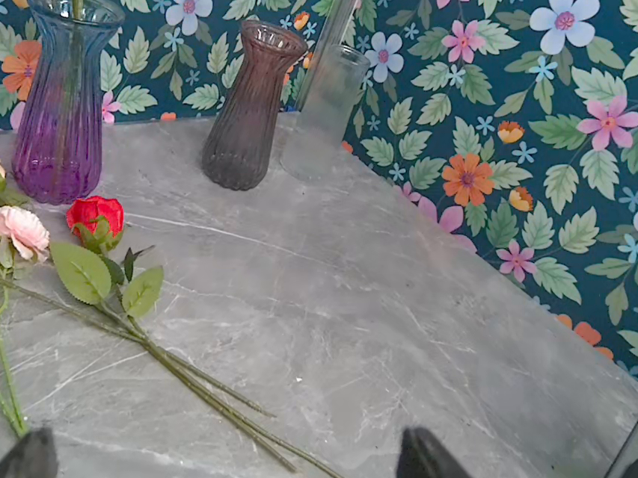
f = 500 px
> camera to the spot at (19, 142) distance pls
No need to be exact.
53 cm
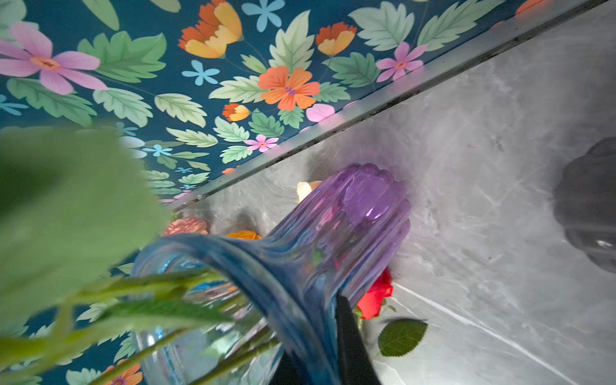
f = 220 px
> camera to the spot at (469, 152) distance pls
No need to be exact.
23 cm
